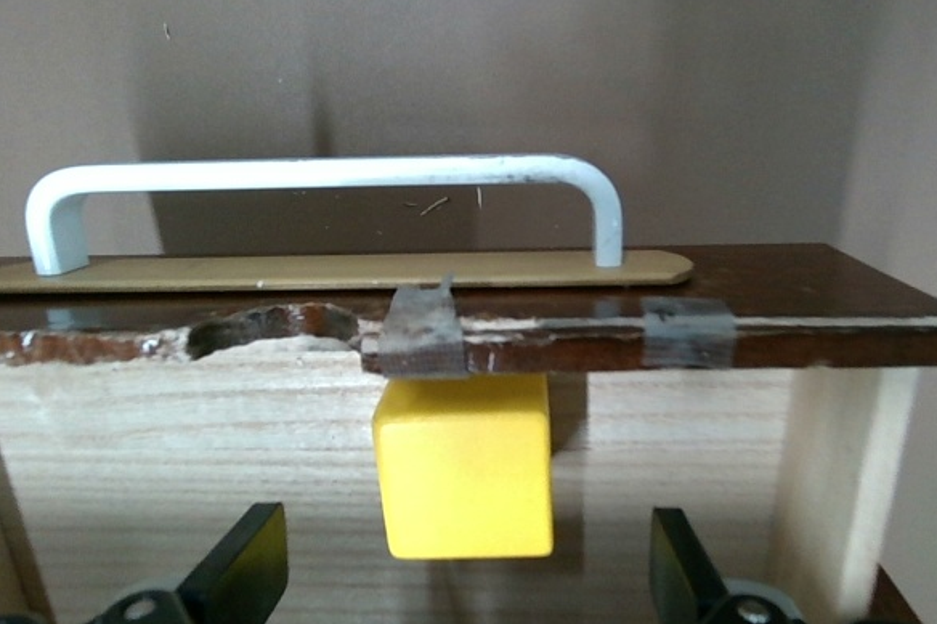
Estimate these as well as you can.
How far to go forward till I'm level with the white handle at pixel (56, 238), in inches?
0.8 inches
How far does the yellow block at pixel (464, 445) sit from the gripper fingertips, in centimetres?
2.1 centimetres
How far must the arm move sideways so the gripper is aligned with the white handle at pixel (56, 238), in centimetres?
11.9 centimetres to the left
